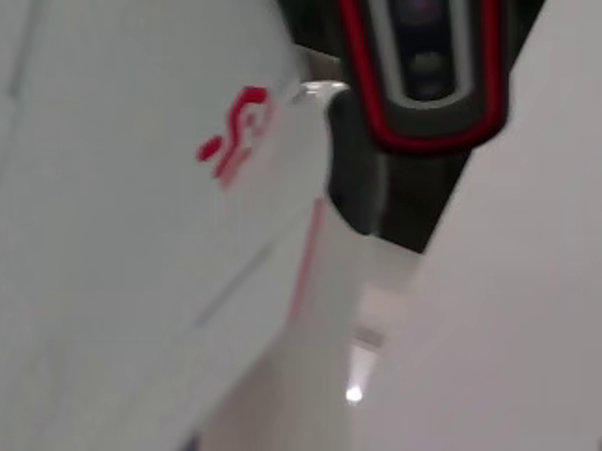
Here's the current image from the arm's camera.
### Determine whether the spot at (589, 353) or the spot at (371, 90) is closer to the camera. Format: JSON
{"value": "spot at (371, 90)"}

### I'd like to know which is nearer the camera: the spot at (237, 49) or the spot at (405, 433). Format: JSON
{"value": "spot at (237, 49)"}

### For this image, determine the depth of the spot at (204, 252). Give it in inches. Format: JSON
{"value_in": 12.9}

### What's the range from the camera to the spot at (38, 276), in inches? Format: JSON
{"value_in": 10.0}

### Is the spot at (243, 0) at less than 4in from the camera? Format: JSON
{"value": false}

